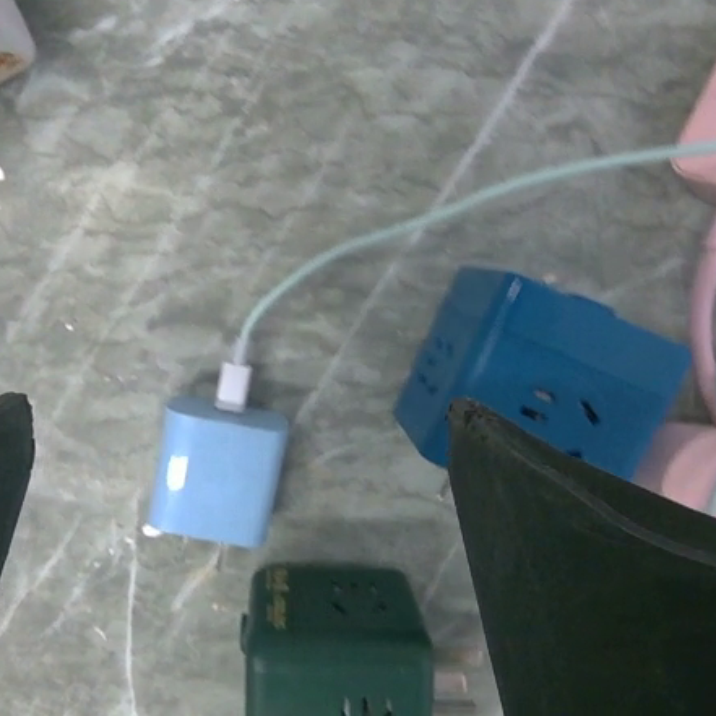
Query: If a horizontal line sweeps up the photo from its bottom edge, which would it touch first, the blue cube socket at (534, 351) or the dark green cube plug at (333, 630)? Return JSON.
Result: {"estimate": "the dark green cube plug"}
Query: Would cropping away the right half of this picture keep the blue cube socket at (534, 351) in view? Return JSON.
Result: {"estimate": "no"}
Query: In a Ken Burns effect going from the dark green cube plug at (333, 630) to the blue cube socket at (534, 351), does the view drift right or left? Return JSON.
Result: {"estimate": "right"}
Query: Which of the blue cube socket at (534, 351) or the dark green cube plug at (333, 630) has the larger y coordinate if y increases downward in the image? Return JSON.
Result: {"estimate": "the dark green cube plug"}
